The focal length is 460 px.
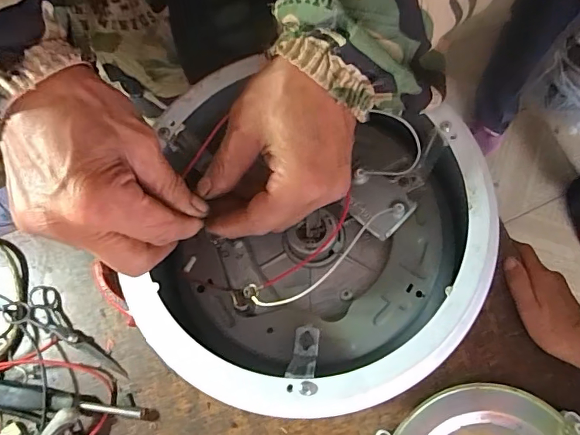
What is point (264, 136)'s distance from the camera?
0.271 metres

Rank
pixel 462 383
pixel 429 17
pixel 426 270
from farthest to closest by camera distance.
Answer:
1. pixel 462 383
2. pixel 426 270
3. pixel 429 17

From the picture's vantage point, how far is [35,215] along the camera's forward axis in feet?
0.825

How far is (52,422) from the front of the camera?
451 mm

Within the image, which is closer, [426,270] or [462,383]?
[426,270]

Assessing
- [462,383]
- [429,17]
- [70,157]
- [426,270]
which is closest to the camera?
[70,157]

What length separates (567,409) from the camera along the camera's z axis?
1.305 feet

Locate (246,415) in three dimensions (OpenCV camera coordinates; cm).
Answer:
(-4.1, 19.3, 44.9)

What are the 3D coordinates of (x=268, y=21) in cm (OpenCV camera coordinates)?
(-1.4, -14.7, 35.6)

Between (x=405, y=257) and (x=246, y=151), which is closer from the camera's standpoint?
(x=246, y=151)

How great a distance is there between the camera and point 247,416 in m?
0.449

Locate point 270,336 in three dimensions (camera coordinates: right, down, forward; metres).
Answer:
(-0.013, 0.087, 0.334)

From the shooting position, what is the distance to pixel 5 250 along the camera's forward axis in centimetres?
52.4

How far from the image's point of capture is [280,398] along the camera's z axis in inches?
10.70

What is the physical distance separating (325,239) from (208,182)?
0.319 ft

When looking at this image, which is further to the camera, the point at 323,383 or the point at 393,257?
the point at 393,257

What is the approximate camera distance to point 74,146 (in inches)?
9.47

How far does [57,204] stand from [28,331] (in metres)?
0.320

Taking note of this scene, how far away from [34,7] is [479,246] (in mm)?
275

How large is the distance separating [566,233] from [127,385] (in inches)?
44.99

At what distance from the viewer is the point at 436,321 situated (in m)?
0.269

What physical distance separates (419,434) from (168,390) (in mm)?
248

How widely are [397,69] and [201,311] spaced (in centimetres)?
21.8
